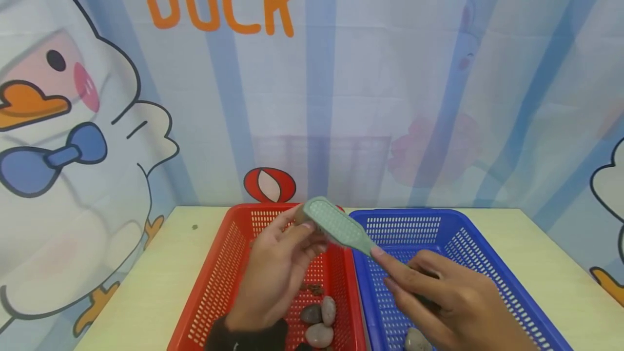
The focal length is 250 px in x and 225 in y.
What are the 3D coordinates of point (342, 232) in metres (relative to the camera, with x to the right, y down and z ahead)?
(0.033, 0.072, 0.286)

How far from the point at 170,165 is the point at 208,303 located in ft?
1.297

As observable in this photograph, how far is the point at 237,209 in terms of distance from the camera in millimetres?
568

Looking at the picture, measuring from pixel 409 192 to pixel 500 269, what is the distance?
0.297 m

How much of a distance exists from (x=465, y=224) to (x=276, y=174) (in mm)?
457

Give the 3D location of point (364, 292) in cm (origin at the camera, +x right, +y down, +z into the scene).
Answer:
(8.3, 20.9, 40.9)

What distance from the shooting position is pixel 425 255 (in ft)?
0.817

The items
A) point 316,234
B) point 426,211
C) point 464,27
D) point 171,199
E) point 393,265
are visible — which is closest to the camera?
point 393,265

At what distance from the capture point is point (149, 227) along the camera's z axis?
1.988 feet

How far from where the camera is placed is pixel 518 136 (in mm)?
595

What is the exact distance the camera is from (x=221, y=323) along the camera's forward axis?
251mm

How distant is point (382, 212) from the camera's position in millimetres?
561

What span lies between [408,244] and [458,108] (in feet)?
1.177

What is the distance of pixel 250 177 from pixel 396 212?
375 millimetres

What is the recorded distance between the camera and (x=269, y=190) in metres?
0.683

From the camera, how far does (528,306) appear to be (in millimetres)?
390

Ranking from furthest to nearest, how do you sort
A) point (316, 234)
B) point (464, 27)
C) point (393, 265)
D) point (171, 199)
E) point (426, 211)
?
1. point (171, 199)
2. point (426, 211)
3. point (464, 27)
4. point (316, 234)
5. point (393, 265)

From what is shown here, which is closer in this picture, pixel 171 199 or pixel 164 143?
pixel 164 143

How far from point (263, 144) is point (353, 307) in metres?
0.416

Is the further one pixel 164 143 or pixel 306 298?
pixel 164 143

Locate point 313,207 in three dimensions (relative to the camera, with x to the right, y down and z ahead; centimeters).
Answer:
(0.1, 4.3, 30.9)

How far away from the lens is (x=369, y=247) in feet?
0.884

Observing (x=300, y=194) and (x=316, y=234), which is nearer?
(x=316, y=234)
